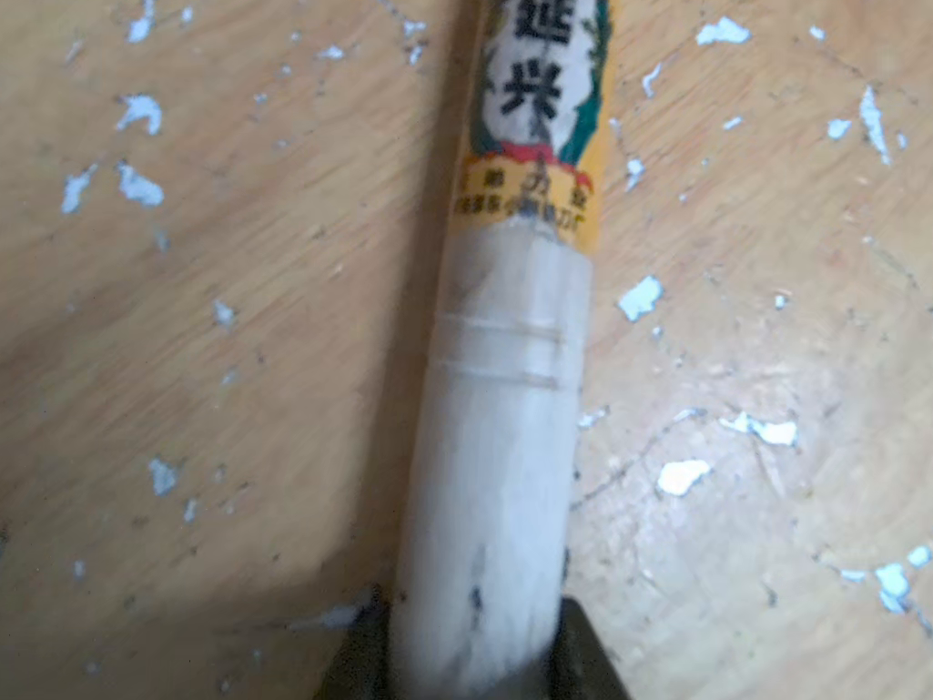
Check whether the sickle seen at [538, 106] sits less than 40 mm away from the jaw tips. no
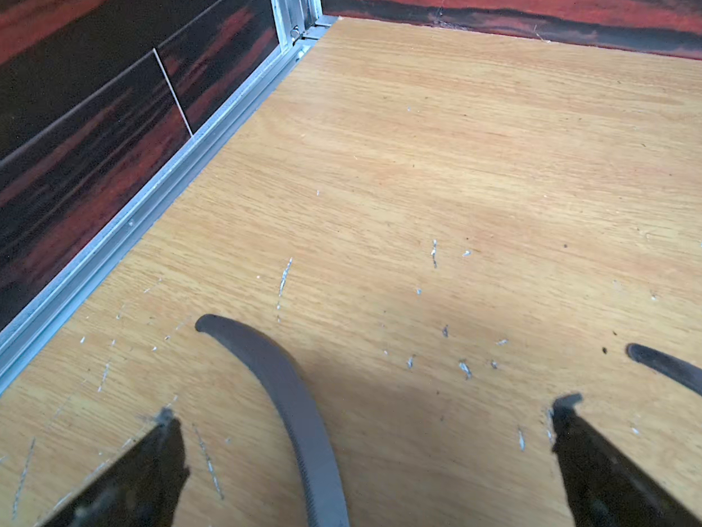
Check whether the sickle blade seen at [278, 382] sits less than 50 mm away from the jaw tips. no
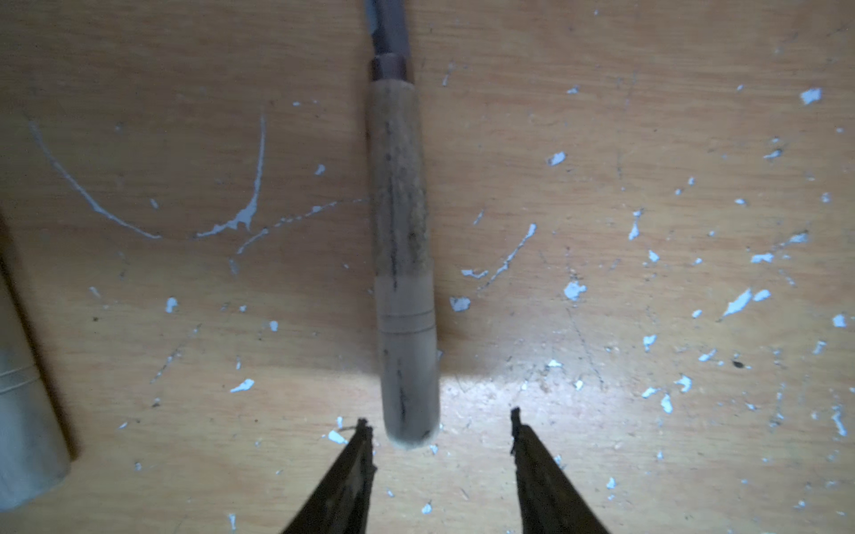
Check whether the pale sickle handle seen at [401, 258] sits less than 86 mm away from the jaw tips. yes
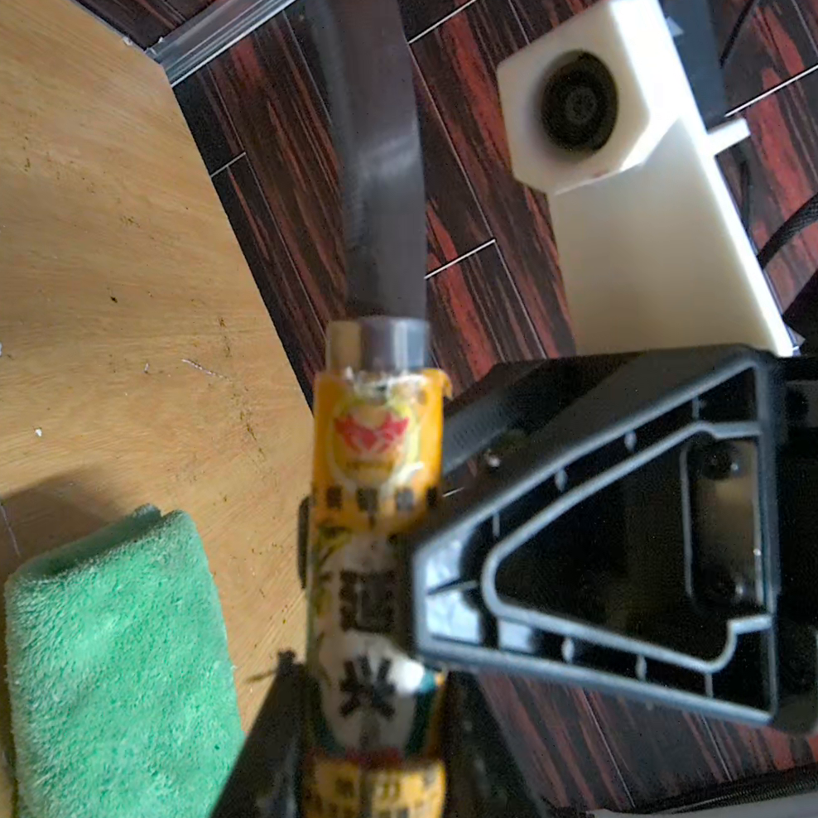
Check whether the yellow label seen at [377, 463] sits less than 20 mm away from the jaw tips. no
